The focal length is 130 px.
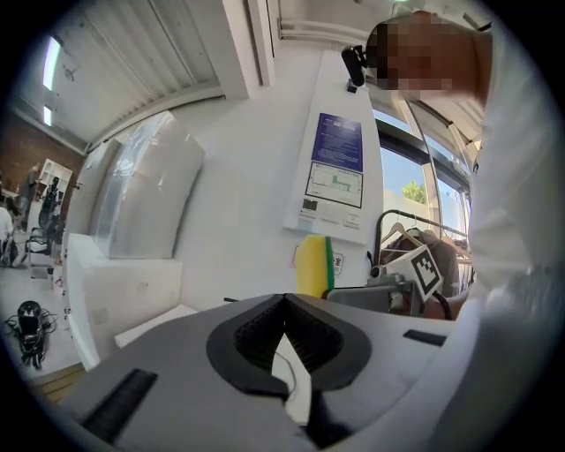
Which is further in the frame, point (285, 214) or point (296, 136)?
point (296, 136)

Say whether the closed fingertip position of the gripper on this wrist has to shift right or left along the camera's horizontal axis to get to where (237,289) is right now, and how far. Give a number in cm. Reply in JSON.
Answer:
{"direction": "left", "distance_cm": 23.9}

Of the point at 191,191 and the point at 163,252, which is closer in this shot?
the point at 163,252

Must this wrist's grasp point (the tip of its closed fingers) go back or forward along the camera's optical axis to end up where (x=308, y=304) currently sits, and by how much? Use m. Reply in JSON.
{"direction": "back", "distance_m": 0.020}

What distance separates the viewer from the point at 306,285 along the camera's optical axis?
145 mm

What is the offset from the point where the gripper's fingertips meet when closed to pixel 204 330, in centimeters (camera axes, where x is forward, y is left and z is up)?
(-6.1, 4.6, 0.4)

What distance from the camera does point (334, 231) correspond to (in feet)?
2.036

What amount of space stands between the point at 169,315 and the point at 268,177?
891 millimetres

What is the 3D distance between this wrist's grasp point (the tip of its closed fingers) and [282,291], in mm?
579

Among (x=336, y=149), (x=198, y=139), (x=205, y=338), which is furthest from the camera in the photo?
(x=198, y=139)

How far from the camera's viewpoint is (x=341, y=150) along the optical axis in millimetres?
708

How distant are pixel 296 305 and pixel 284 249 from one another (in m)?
0.578

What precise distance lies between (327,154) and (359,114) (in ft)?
1.907

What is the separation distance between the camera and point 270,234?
26.86 inches

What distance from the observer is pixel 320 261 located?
145 mm

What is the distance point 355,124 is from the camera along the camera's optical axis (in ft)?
2.465

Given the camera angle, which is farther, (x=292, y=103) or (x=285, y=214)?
(x=292, y=103)

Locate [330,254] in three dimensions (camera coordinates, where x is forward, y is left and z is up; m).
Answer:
(0.150, -0.056, -0.032)

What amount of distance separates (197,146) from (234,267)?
746mm

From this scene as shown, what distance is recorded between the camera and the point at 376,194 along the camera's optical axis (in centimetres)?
65.4

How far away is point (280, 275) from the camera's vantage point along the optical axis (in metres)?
0.641

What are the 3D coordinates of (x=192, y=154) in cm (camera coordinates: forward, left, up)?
(64.3, 53.0, 43.2)

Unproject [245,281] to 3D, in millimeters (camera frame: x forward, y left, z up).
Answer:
(640, 188, -275)

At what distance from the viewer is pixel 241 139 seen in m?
0.801

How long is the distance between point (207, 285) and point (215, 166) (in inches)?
28.46

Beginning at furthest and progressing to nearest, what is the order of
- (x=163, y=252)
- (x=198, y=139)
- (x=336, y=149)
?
(x=198, y=139) → (x=336, y=149) → (x=163, y=252)

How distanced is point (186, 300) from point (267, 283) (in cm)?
49.5
